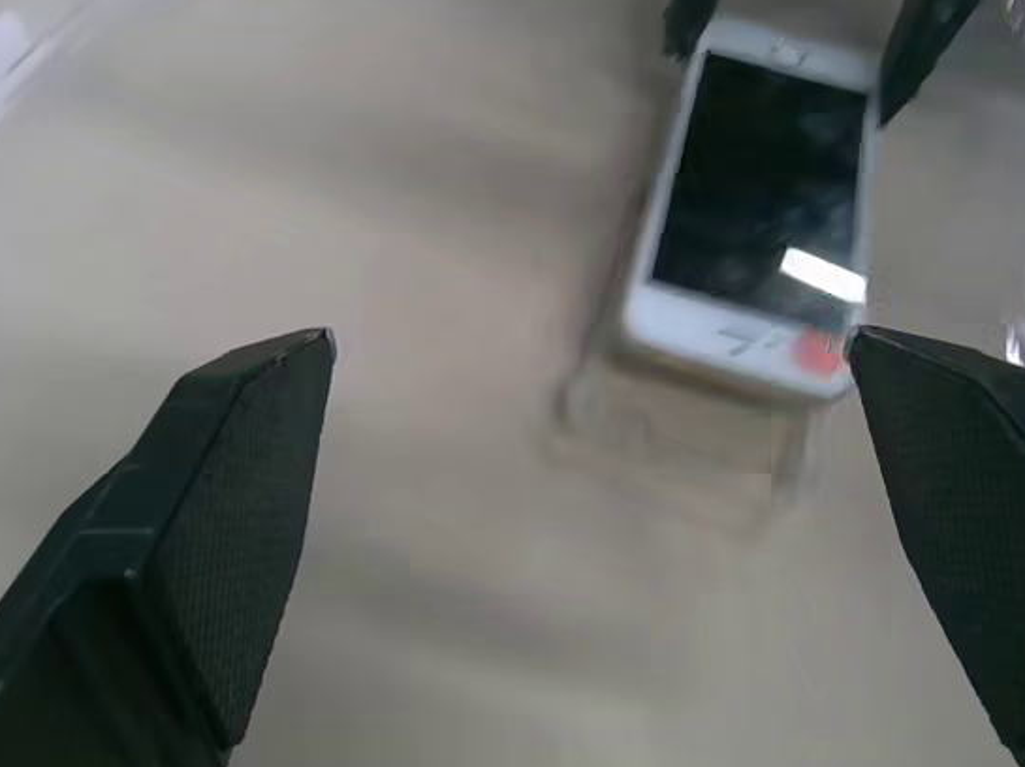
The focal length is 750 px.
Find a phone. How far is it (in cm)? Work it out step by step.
Pixel: (749, 284)
Edge pixels: (653, 184), (868, 233)
Size in pixels = √((868 − 653)² + (233 − 184)²) = 221 px
Actual size ≈ 5.8 cm
Depth = focal length × actual size ÷ size in pixels = 750 × 5.8 ÷ 221 = 19.7 cm
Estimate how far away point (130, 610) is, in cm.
5.7
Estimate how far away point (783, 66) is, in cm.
22.7
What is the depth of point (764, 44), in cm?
23.2
